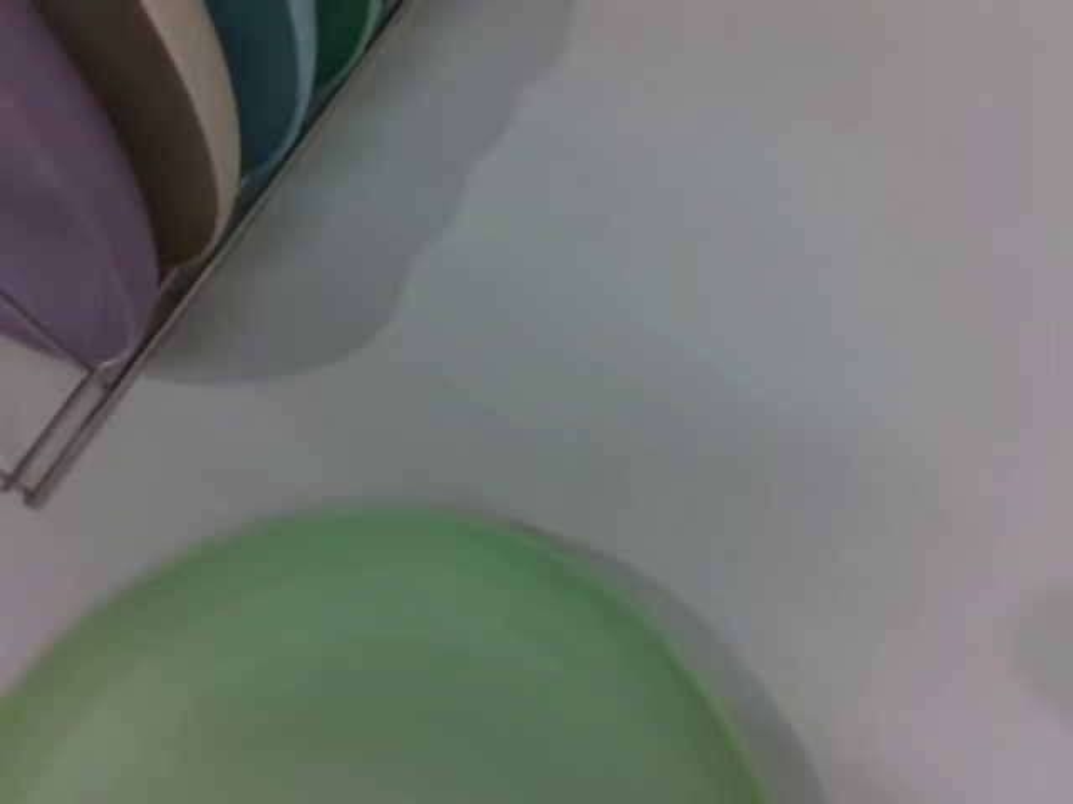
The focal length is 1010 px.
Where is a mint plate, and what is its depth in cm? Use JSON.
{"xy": [369, 670], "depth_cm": 24.2}
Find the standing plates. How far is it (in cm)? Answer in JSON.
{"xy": [151, 133], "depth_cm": 22.9}
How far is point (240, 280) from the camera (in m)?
0.310
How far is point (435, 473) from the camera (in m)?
0.269
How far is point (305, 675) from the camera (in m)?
0.244
